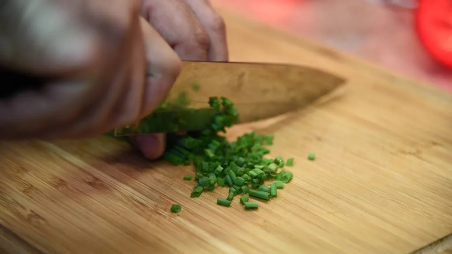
[request] Could you check which is nearer to the camera, the point at [99, 188] or the point at [247, 115]?
[reply] The point at [99, 188].
[request] For this image, is the knife seen at [239, 90] less than 1000mm away from the camera? Answer yes or no.
[reply] Yes.
[request] What depth does the camera see the point at [376, 114] at?
[reply] Around 590mm.
[request] What's the distance from my viewpoint to the point at [285, 104]?
[reply] Around 571mm.
[request] Give me the direct distance from the point at [376, 114] to the point at [285, 104].
[reply] Around 82mm.
[request] Taking depth into account, what's the distance between the point at [247, 115] and the knife seen at [239, 90]?
[reply] Around 30mm.
